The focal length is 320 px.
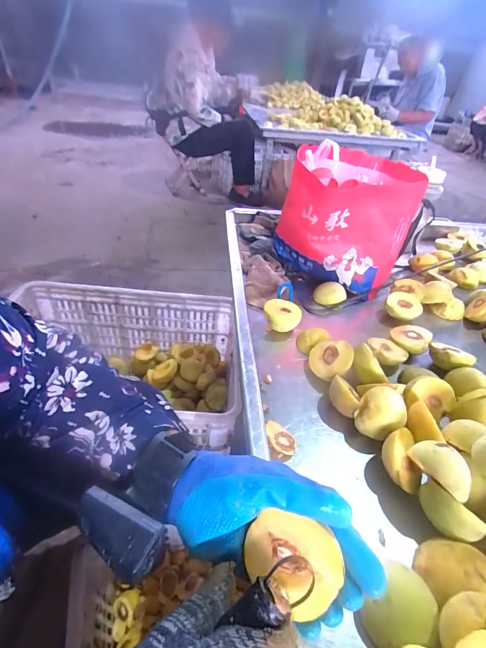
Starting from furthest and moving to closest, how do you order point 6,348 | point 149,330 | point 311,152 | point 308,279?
point 149,330 → point 308,279 → point 311,152 → point 6,348

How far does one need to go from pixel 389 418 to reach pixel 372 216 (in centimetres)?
35.4

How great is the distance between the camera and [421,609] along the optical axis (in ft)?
0.851

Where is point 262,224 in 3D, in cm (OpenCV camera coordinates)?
(5.0, -25.0, 80.1)

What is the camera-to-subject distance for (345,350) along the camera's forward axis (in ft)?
1.528

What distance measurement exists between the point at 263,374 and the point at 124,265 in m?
1.095

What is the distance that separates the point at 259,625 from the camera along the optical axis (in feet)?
0.622

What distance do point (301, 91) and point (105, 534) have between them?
2729 millimetres

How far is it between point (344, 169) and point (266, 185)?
145.7cm

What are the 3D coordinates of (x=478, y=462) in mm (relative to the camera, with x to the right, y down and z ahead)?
(248, 146, 336)

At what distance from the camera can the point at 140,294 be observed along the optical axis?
0.772 metres

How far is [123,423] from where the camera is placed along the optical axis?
0.261 metres

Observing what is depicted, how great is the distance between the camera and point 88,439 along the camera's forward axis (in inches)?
10.37

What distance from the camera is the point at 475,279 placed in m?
0.711

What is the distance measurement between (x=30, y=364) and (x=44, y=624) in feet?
1.754

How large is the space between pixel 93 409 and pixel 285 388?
0.274 m

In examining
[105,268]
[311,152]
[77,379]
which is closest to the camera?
[77,379]

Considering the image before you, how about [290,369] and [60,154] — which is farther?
[60,154]

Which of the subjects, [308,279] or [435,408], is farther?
[308,279]

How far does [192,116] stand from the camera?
1.594m

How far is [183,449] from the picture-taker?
0.808ft

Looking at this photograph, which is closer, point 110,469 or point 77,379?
point 110,469

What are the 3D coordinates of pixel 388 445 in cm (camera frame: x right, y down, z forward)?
(16.6, 13.9, 36.3)
